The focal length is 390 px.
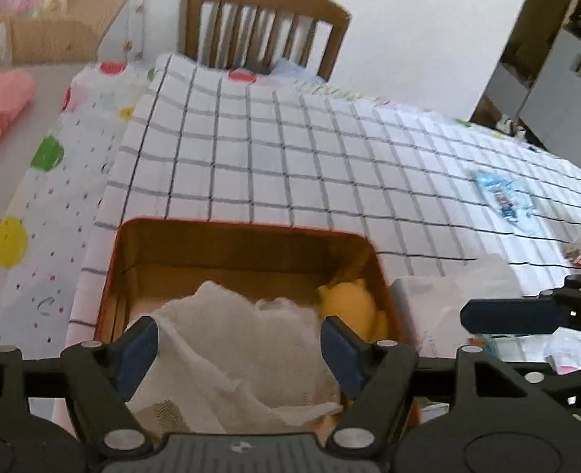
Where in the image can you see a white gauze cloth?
(239, 353)

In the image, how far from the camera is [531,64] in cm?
234.6

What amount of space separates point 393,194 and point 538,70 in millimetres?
2758

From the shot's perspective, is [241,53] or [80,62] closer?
[80,62]

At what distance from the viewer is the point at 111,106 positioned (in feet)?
1.335

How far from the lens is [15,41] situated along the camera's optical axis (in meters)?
0.414

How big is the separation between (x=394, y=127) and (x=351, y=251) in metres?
0.312

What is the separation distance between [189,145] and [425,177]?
0.290 metres

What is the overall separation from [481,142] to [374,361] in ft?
1.978

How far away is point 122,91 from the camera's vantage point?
1.419 ft

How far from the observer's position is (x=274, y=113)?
475mm

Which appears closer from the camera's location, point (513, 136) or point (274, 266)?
point (274, 266)

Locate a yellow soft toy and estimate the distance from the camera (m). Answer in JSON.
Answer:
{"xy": [351, 303], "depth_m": 0.262}

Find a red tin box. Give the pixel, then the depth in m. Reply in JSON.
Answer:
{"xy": [244, 231], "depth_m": 0.268}

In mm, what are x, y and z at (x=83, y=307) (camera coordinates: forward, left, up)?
(251, 148, -52)

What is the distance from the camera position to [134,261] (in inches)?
10.45

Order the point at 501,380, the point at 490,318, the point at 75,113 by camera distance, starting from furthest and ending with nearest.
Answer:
the point at 75,113, the point at 490,318, the point at 501,380

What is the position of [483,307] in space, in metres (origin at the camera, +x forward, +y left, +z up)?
(0.196, -0.108, -0.039)

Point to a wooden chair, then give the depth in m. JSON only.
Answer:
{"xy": [264, 24], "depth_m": 1.009}

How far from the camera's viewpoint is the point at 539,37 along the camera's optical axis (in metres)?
2.250

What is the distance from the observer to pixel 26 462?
0.142ft
